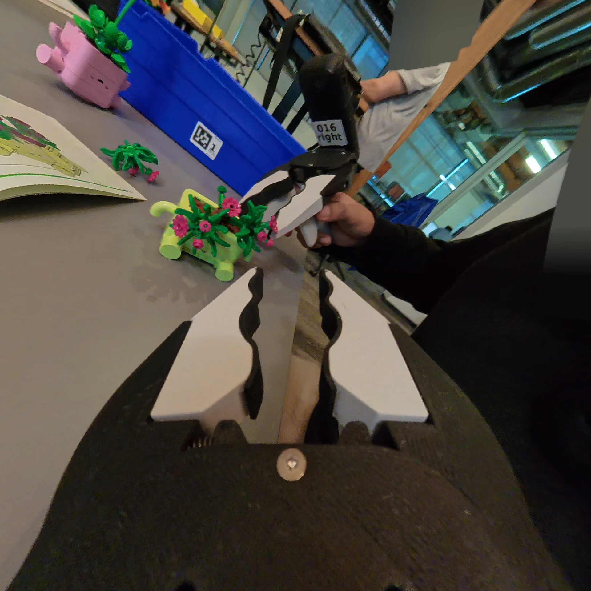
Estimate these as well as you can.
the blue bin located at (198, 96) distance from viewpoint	32.4 centimeters.
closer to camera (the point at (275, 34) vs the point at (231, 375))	The point at (231, 375).
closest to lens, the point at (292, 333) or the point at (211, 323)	The point at (211, 323).
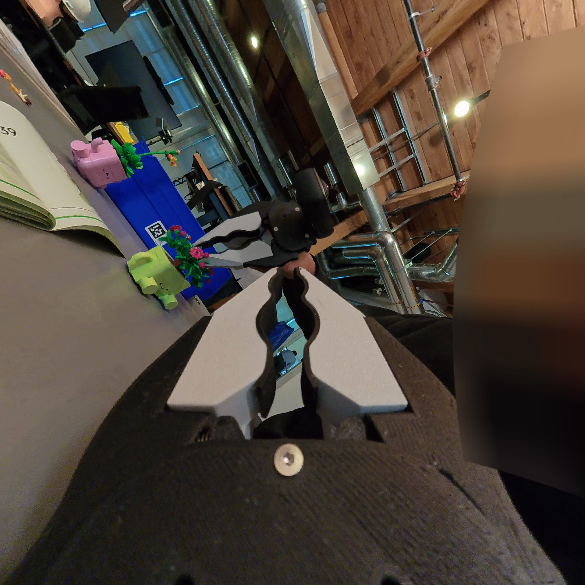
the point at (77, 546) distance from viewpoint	4.0 centimeters.
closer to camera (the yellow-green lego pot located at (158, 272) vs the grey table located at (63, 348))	The grey table.
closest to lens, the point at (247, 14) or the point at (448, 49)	The point at (448, 49).
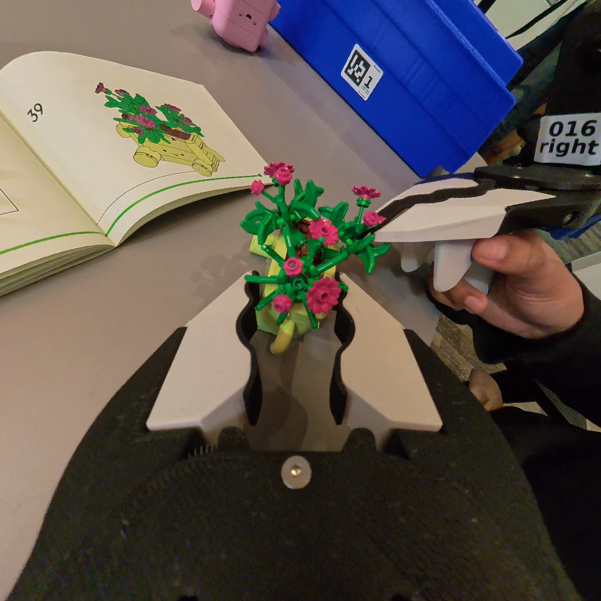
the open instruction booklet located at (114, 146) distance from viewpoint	13.4 centimeters.
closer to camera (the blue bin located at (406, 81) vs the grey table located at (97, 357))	The grey table.
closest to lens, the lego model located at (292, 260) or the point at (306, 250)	The lego model located at (292, 260).
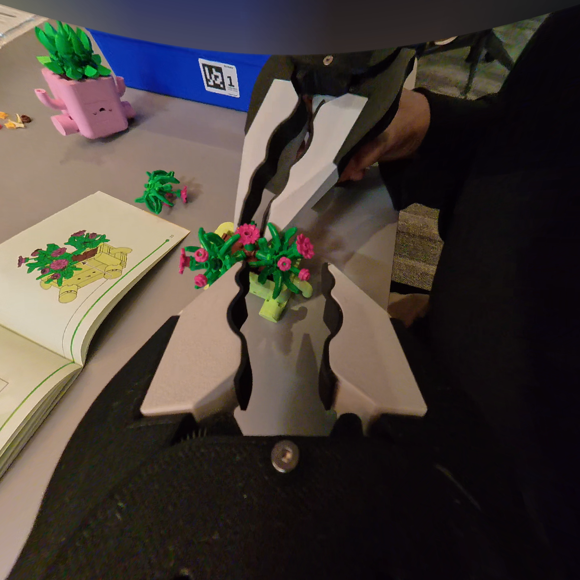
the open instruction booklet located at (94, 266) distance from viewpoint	18.5 centimeters.
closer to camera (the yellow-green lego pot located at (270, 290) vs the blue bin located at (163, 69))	The yellow-green lego pot.
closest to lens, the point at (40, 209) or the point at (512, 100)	The point at (512, 100).
